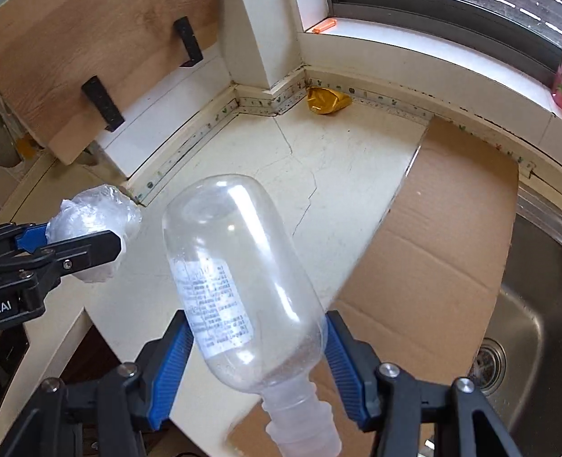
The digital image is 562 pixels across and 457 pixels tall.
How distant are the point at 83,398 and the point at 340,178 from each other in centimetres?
35.2

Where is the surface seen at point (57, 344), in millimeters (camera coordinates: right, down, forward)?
(-346, 178, 298)

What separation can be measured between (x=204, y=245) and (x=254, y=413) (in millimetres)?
210

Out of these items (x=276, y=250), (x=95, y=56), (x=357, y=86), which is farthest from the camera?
(x=357, y=86)

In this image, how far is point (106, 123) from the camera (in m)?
0.285

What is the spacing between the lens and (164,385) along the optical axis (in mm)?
70

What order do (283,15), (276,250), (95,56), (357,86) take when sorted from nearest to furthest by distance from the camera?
(276,250), (95,56), (283,15), (357,86)

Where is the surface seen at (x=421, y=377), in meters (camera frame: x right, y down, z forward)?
(0.137, 0.138, 0.210)

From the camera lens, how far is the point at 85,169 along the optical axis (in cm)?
51.2

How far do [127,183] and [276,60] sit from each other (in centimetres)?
31.8

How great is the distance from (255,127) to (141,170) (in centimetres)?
19.9

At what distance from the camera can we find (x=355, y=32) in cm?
37.2

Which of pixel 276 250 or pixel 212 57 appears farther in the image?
pixel 212 57

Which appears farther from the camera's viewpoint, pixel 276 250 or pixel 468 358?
pixel 468 358

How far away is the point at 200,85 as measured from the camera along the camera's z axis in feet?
1.359

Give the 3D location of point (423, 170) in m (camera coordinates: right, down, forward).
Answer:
(0.191, -0.078, 0.329)

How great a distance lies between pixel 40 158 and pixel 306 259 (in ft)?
2.644

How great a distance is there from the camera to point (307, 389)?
3.64 inches

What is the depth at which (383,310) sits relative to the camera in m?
0.253

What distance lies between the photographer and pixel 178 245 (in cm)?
10.1

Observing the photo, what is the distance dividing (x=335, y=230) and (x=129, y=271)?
0.282 m

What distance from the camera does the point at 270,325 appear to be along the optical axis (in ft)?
0.289

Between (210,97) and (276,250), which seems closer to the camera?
(276,250)
